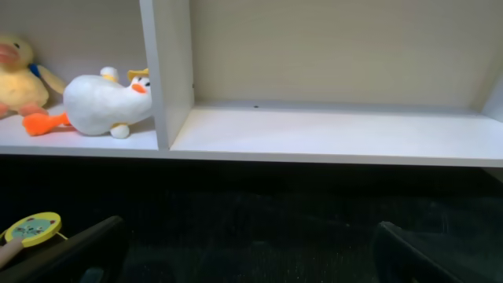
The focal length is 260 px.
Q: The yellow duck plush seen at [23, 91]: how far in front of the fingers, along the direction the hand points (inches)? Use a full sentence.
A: Depth-wise, along the approach, the yellow duck plush seen at [23, 91] lies in front of the fingers by 11.4 inches.
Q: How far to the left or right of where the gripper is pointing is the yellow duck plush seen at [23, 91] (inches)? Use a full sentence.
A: The arm's lateral step to align the jaws with the yellow duck plush seen at [23, 91] is 13.4 inches to the left.
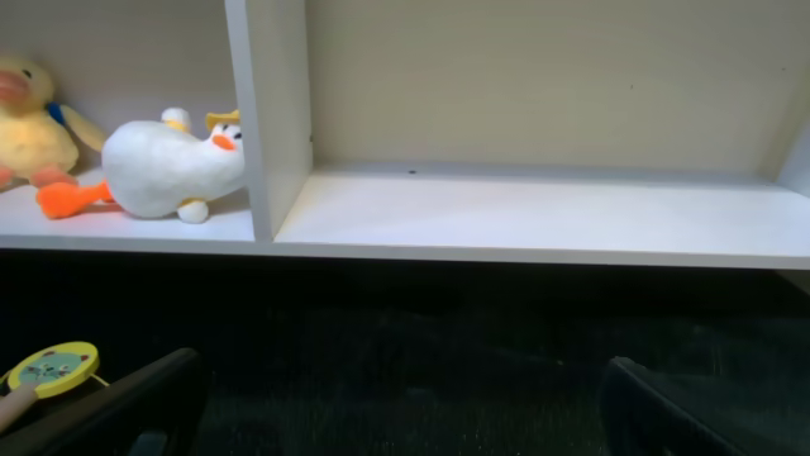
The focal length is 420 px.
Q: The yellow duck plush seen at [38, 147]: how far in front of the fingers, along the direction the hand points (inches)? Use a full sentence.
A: Depth-wise, along the approach, the yellow duck plush seen at [38, 147] lies in front of the fingers by 11.4 inches.
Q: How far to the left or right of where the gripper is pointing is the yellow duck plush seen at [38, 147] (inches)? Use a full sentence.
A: The arm's lateral step to align the jaws with the yellow duck plush seen at [38, 147] is 13.4 inches to the left.
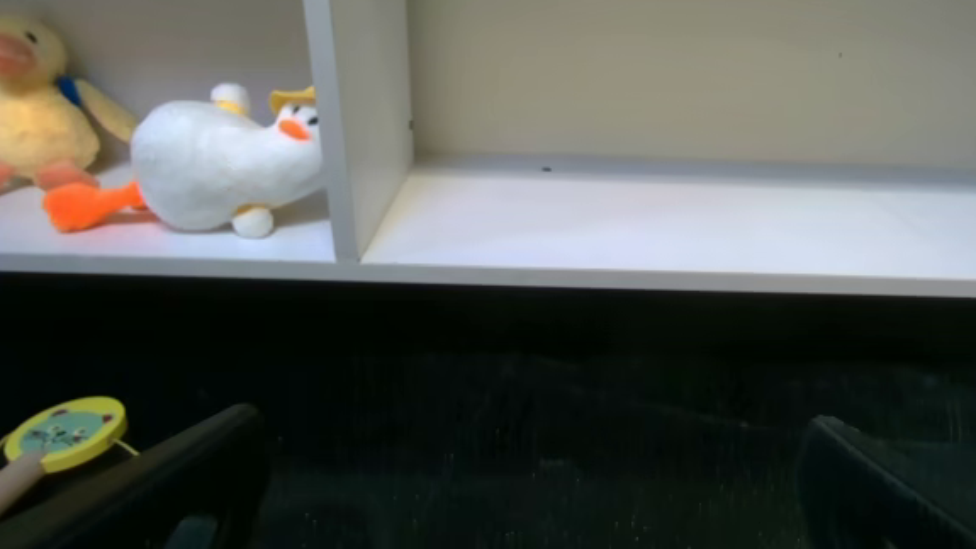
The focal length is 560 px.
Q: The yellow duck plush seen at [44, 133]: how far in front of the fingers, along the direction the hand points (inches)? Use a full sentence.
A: Depth-wise, along the approach, the yellow duck plush seen at [44, 133] lies in front of the fingers by 11.5 inches.
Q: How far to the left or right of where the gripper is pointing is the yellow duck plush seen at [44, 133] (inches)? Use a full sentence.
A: The arm's lateral step to align the jaws with the yellow duck plush seen at [44, 133] is 13.4 inches to the left.
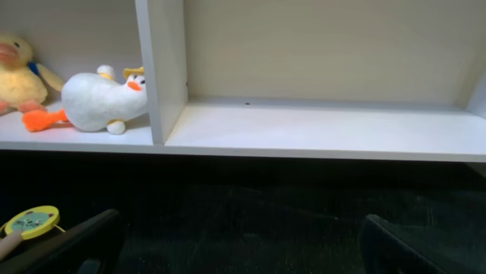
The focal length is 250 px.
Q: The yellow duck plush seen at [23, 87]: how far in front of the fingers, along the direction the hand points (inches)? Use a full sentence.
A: Depth-wise, along the approach, the yellow duck plush seen at [23, 87] lies in front of the fingers by 11.5 inches.
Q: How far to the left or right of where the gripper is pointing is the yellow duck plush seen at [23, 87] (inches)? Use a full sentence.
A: The arm's lateral step to align the jaws with the yellow duck plush seen at [23, 87] is 13.4 inches to the left.
